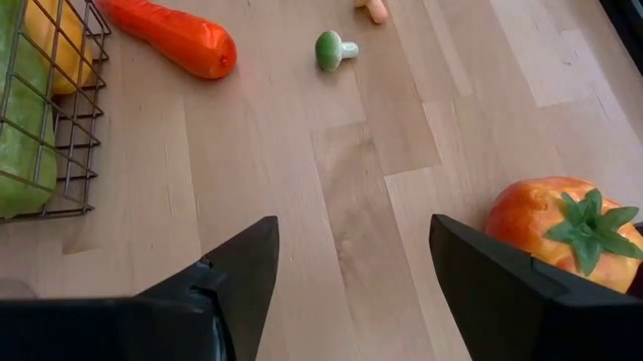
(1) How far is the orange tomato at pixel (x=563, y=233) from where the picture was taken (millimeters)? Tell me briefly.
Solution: About 179 millimetres from the camera.
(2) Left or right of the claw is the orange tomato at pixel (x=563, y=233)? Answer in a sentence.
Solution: That's right.
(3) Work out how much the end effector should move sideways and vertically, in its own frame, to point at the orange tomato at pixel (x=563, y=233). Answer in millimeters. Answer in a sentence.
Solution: It's 124 millimetres right and 34 millimetres down in the gripper's frame.
